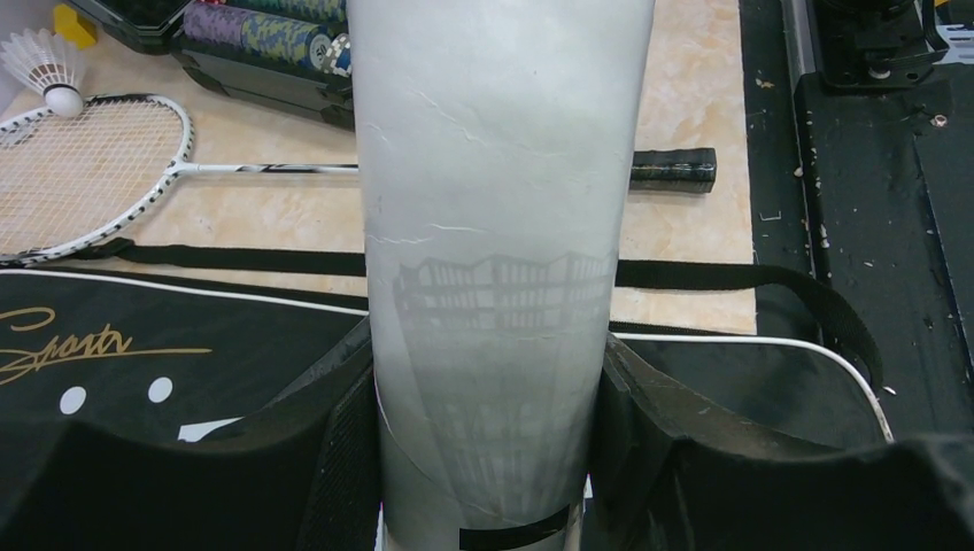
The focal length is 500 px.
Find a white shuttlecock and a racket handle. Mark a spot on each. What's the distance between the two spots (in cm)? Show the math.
White shuttlecock: at (41, 57), depth ≈ 45.8 cm
Racket handle: at (667, 171), depth ≈ 33.1 cm
Difference across the image ≈ 55.4 cm
Depth difference = 45.8 - 33.1 = 12.7 cm
Total distance = sqrt(difference across the image^2 + depth difference^2) = sqrt(55.4^2 + 12.7^2) = 56.8 cm
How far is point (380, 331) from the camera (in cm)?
9.8
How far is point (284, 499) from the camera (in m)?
0.068
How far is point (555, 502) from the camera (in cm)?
10.8
